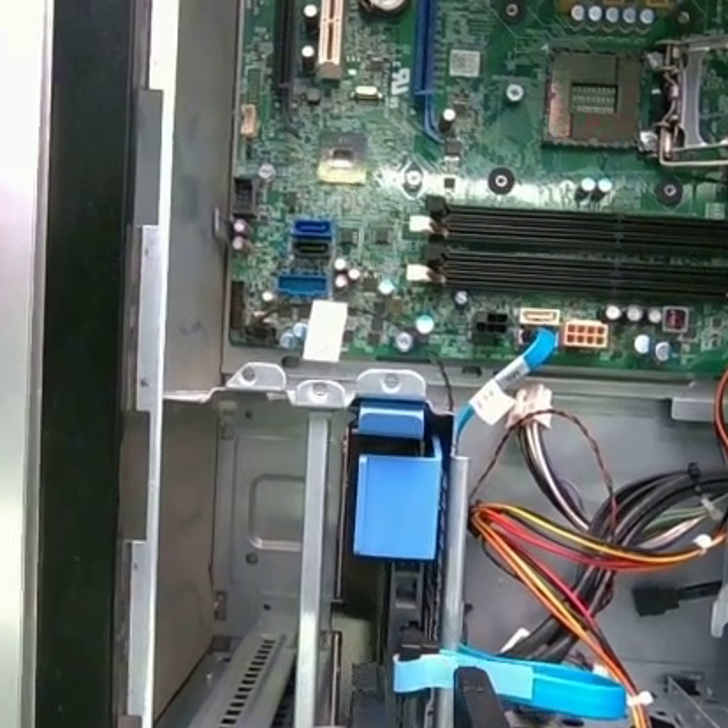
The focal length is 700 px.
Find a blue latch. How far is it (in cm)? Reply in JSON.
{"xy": [563, 690], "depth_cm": 16.8}
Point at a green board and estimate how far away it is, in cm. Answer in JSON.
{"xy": [364, 113], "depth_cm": 30.9}
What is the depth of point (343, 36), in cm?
30.7
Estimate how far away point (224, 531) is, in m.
0.335
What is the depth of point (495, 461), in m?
0.326
